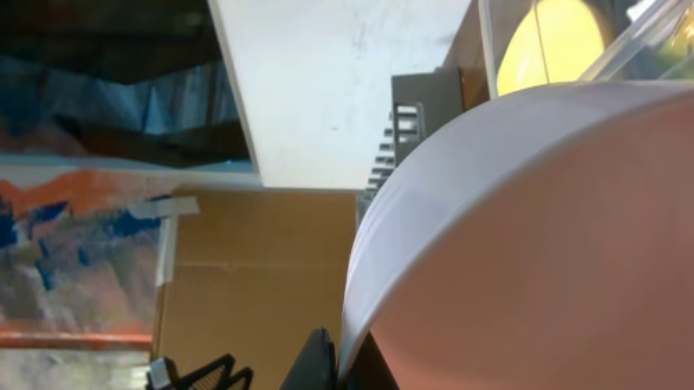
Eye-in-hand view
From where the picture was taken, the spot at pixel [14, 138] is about one hundred eleven centimetres away.
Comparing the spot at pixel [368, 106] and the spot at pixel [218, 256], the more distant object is the spot at pixel [218, 256].
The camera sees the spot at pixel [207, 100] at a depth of ninety-four centimetres.
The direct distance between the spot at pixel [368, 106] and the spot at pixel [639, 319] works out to seventy-seven centimetres.
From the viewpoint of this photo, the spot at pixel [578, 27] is thirty-three centimetres away.
